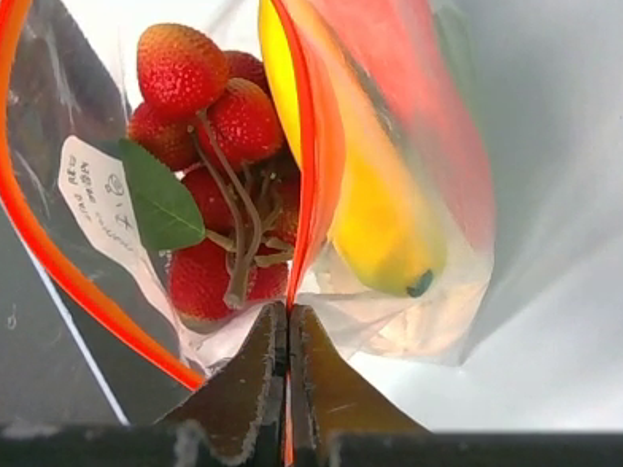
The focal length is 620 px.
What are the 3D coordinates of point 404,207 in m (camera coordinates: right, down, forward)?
(0.029, -0.009, 0.203)

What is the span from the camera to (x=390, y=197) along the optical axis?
0.201m

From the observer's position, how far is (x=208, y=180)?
0.822ft

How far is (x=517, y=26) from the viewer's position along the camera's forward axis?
0.353m

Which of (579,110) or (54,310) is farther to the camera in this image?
(54,310)

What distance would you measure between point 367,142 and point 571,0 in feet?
0.684

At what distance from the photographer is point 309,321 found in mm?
131

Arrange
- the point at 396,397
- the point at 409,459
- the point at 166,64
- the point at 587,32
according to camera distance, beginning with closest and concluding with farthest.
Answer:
1. the point at 409,459
2. the point at 166,64
3. the point at 587,32
4. the point at 396,397

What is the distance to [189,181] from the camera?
0.823 feet

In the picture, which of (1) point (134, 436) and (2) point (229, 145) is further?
(2) point (229, 145)

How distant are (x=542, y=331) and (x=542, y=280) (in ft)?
0.094

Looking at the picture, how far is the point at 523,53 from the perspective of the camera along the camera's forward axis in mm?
352

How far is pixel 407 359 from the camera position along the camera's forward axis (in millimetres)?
390

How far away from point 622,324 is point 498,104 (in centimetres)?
13.8

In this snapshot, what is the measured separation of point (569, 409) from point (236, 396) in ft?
1.010

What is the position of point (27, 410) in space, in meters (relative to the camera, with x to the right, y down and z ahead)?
(-0.262, 0.163, 0.562)

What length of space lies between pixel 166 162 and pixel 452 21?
0.656 ft

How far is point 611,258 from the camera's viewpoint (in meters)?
0.335

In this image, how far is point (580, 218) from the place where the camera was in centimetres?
34.1

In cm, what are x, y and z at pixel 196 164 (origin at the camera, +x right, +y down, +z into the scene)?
(-4.7, -2.8, 25.2)

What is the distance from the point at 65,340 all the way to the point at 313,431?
0.509 meters

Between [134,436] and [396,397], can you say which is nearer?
[134,436]

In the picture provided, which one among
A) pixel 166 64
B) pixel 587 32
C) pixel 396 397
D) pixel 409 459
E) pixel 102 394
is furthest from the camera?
pixel 102 394
